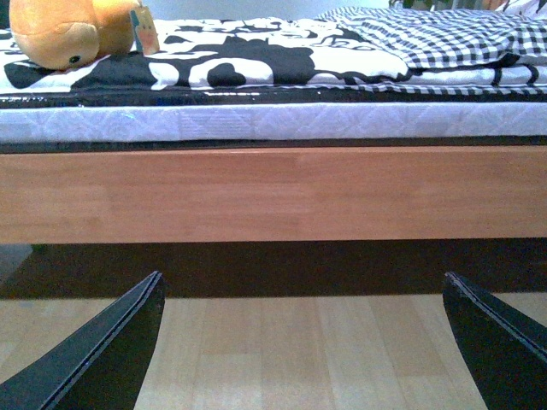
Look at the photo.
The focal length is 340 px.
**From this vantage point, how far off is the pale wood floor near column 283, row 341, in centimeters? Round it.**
Roughly 72 cm.

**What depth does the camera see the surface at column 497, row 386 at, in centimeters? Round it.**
Around 8 cm.

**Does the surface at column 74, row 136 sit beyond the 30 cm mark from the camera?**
Yes

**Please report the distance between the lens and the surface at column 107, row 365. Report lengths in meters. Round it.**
Roughly 0.07 m.

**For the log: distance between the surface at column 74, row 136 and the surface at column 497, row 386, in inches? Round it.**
Estimated: 22 in.

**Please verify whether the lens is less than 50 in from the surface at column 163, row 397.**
Yes

